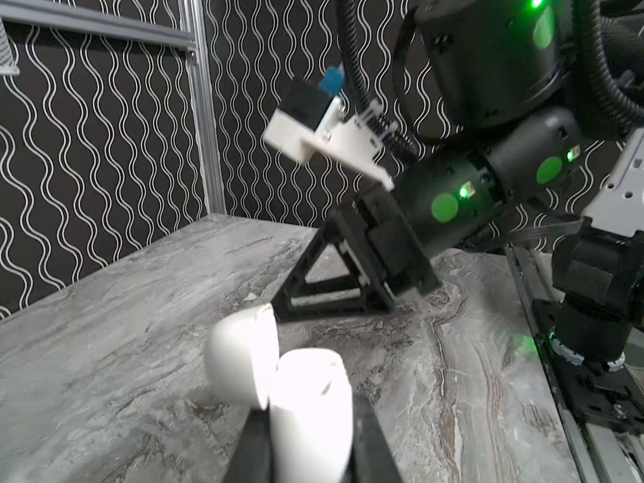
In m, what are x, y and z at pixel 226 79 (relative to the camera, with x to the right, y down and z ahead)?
(-0.237, -0.376, 0.771)

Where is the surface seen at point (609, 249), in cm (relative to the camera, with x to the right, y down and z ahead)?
(28.4, 0.7, 31.8)

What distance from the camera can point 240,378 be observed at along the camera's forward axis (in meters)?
0.08

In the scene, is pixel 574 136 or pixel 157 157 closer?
pixel 574 136

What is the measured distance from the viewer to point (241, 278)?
55.4 centimetres

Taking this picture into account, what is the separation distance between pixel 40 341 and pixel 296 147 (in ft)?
1.48

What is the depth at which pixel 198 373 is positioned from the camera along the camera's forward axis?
36.8cm

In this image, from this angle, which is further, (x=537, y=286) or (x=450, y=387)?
(x=537, y=286)

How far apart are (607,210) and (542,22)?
0.28 metres

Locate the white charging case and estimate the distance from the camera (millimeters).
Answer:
(311, 438), 70 millimeters

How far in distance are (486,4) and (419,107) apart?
0.53 m

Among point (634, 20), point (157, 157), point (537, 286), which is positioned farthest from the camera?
point (157, 157)

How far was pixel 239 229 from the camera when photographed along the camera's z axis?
755mm

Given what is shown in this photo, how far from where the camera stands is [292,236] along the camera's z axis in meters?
0.72

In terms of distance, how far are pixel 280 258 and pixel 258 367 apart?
1.800ft

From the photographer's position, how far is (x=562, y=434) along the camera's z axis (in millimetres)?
306

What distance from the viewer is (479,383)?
35.9 cm

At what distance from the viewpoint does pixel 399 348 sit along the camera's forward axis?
407 mm
